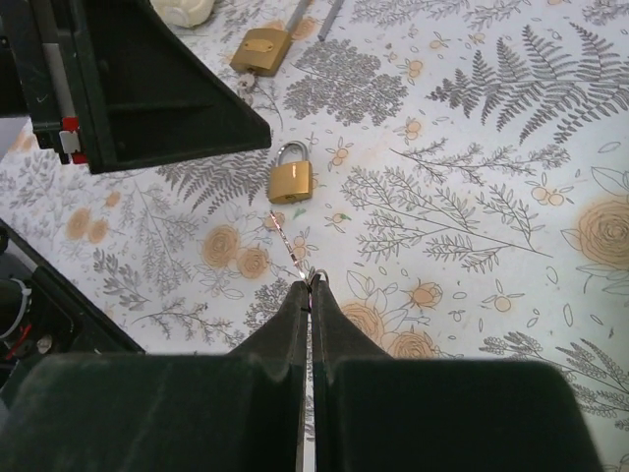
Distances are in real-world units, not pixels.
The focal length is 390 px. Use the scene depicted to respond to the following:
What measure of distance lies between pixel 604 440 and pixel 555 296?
0.076m

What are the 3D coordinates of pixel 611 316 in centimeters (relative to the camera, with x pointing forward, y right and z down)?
(21.3, 16.6, 4.2)

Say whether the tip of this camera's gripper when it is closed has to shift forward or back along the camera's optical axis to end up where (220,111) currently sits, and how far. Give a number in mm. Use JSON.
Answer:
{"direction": "forward", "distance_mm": 29}

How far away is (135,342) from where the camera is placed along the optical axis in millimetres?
353

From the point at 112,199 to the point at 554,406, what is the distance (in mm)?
475

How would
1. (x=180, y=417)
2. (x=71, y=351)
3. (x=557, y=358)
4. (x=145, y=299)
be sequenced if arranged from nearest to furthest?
1. (x=180, y=417)
2. (x=557, y=358)
3. (x=145, y=299)
4. (x=71, y=351)

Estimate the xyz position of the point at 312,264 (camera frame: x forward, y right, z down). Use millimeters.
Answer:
(302, -2, 18)

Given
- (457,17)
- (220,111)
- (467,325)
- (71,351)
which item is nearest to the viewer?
(220,111)

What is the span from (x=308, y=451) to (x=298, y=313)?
3.5 centimetres

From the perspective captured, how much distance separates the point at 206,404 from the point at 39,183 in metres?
0.602

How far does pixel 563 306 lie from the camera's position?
0.224 metres

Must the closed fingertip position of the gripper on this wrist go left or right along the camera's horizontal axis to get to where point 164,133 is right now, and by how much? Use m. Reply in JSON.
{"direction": "left", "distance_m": 0.064}

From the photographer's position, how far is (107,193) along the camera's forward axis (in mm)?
439

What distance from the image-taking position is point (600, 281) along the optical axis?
220 millimetres

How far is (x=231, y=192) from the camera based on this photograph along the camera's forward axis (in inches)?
14.21

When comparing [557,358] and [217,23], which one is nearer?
[557,358]

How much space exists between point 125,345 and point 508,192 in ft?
1.141

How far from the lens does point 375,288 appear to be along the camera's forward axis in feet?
0.900

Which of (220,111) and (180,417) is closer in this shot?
(180,417)

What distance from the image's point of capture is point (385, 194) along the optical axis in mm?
295

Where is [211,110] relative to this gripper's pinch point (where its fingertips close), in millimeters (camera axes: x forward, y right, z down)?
(26, -46, -78)

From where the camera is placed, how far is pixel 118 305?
37.4cm

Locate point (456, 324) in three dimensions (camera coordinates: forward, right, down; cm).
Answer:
(24.5, 9.0, 5.3)

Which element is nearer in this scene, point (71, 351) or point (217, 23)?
point (71, 351)

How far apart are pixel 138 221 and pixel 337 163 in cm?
22.3

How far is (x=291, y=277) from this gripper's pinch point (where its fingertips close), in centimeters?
15.7

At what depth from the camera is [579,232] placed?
233mm
